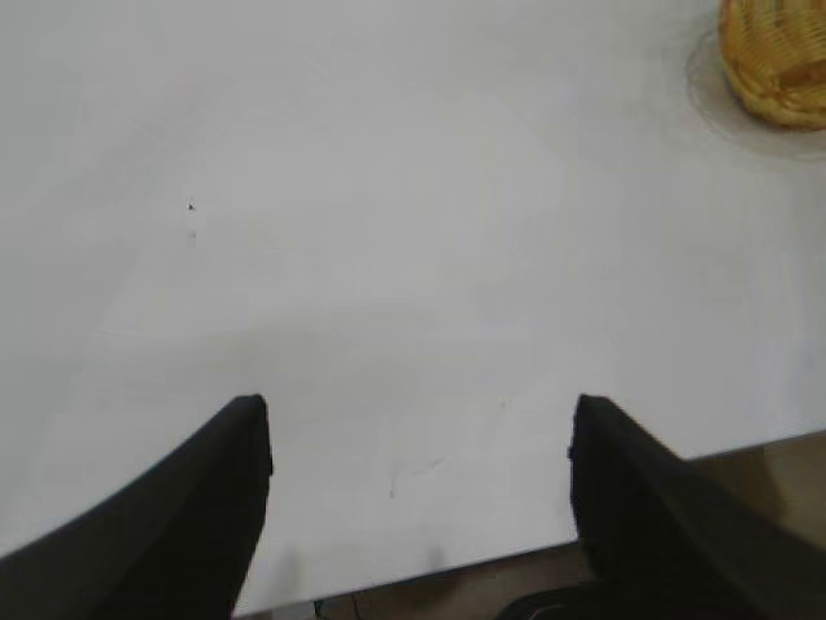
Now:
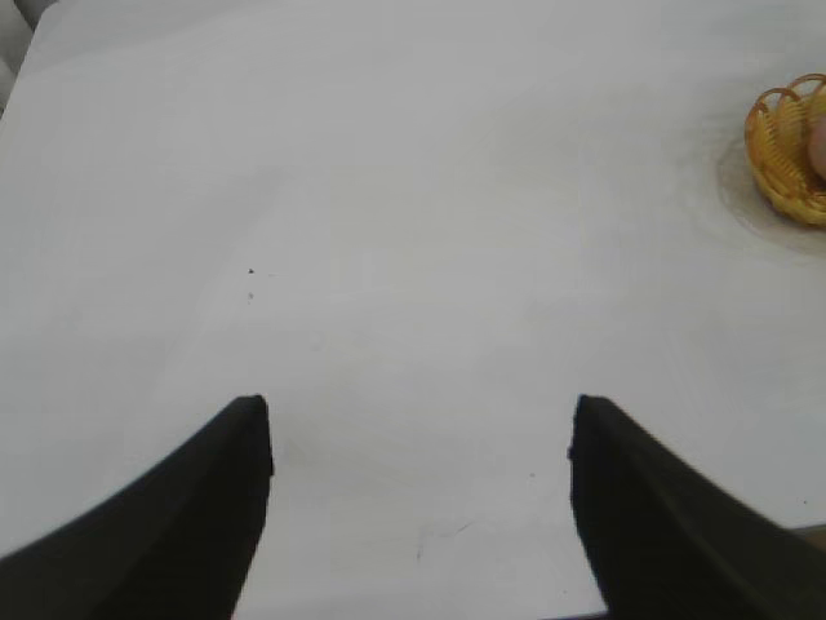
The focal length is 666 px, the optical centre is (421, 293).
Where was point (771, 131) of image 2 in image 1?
[744, 22]
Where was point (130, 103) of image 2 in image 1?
[36, 15]
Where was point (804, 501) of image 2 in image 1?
[773, 414]
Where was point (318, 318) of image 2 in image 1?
[269, 253]
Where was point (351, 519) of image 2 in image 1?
[320, 463]
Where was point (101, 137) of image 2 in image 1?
[6, 57]
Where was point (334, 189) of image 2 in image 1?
[277, 107]
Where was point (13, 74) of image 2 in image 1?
out of view
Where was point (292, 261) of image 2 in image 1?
[236, 191]
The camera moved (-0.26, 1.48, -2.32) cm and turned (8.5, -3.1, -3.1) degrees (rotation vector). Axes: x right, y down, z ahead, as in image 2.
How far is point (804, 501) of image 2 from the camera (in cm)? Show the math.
In image 1: (773, 414)
Lens distortion: small
With the camera's turn undone = (773, 414) rotated by (-8.5, 3.1, 3.1) degrees = (826, 547)
Shift in y = 547 - 501 = 46 px
Pixels from centre = 547 - 293 = 254 px
Depth = (focal length × move down - pixels from centre × move ahead) / shift = (666 × 1.48 - 254 × (-2.32)) / 46 = (985.68 - (-589.28)) / 46 = 1574.96 / 46 = 34.2 cm
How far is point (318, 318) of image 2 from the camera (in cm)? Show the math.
In image 1: (269, 253)
Lens distortion: small
With the camera's turn undone = (269, 253) rotated by (-8.5, 3.1, 3.1) degrees = (306, 345)
Shift in y = 345 - 318 = 27 px
Pixels from centre = 345 - 293 = 52 px
Depth = (focal length × move down - pixels from centre × move ahead) / shift = (666 × 1.48 - 52 × (-2.32)) / 27 = (985.68 - (-120.64)) / 27 = 1106.32 / 27 = 41.0 cm
